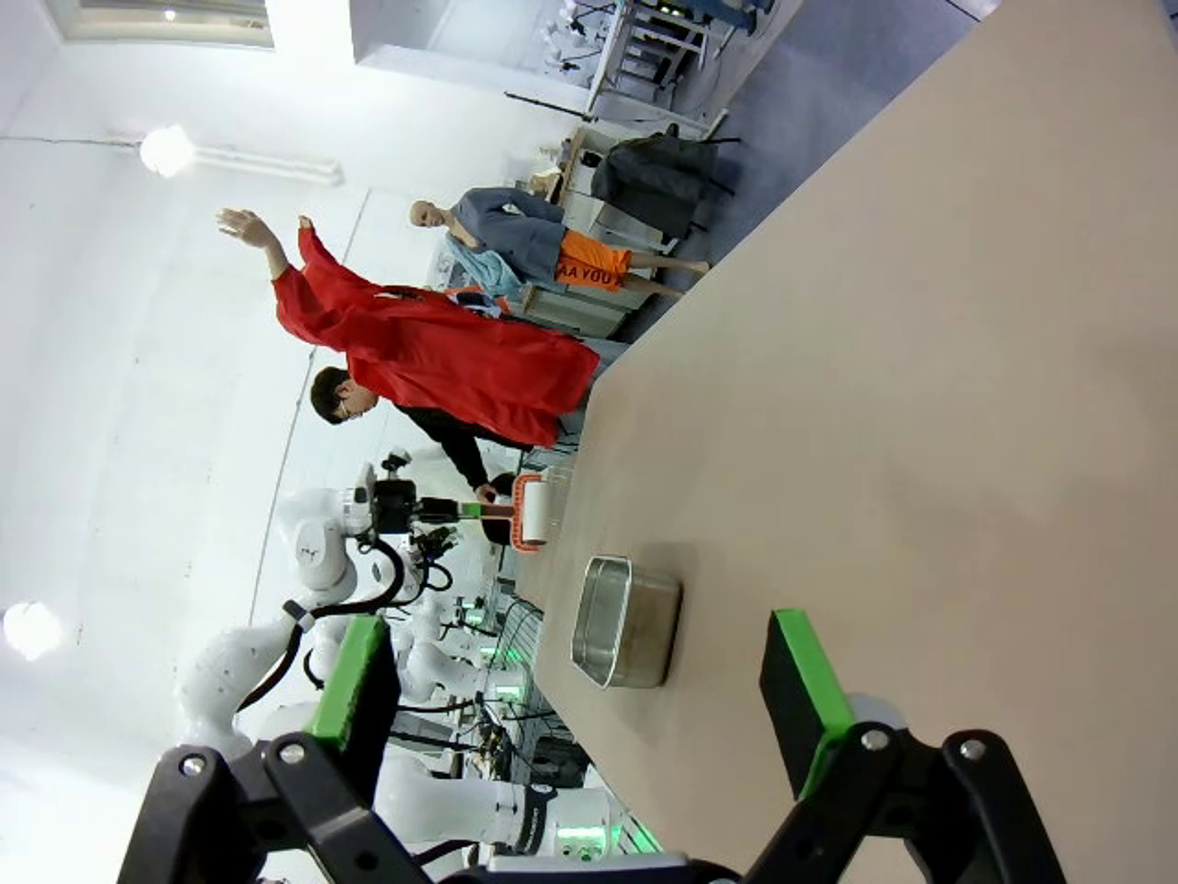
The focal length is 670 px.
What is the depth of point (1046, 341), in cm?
25.1
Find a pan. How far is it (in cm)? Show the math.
Pixel: (624, 625)
Endpoints: (614, 686), (637, 568)
Size in pixels = sqrt((637 - 614)^2 + (686 - 568)^2) = 120 px
Actual size ≈ 11.0 cm
Depth = focal length * actual size / size in pixels = 670 * 11.0 / 120 = 61.4 cm
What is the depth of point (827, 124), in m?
2.213
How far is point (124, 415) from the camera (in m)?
3.878
